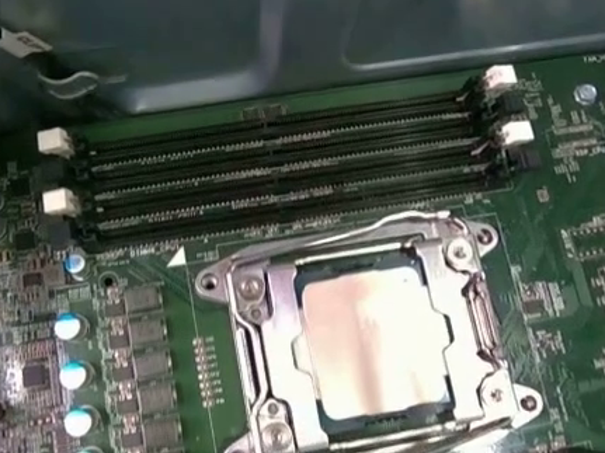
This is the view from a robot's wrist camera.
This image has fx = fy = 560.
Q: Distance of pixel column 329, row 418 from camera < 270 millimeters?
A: yes
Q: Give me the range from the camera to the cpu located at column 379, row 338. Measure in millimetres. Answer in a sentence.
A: Its depth is about 173 millimeters.
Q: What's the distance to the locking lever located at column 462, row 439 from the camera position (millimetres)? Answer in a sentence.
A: I'd estimate 173 millimeters.
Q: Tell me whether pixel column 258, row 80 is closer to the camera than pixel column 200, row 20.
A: no
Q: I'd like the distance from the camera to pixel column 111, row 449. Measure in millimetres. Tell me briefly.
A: Looks like 161 millimeters.
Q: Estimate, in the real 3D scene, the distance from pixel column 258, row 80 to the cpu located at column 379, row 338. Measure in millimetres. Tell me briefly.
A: About 96 millimeters.
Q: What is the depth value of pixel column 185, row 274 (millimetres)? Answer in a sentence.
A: The camera is 179 millimeters from pixel column 185, row 274.
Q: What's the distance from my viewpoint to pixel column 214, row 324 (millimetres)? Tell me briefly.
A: Around 176 millimeters.
